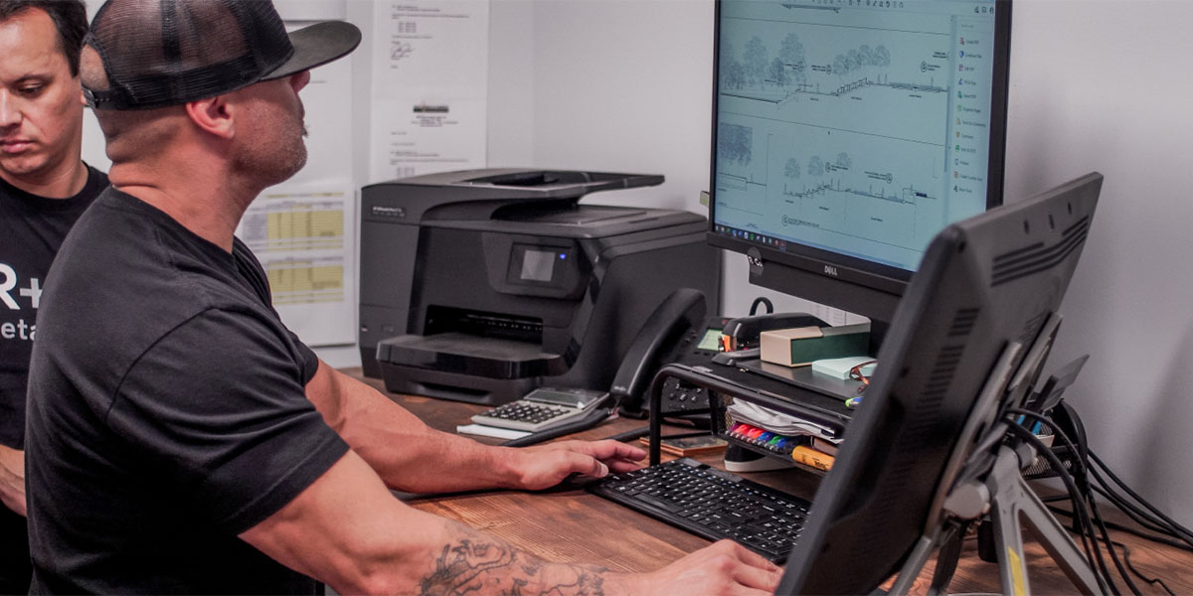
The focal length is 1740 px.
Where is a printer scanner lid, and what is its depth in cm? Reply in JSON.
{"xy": [514, 202], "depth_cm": 271.0}
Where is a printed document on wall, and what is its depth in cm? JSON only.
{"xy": [308, 257], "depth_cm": 315.7}
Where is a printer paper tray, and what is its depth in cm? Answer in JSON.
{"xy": [470, 354], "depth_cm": 262.2}
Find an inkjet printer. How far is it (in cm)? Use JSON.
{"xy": [514, 280], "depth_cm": 265.4}
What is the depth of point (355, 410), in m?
2.301
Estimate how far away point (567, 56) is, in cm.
320.6
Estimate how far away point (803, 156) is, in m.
2.280
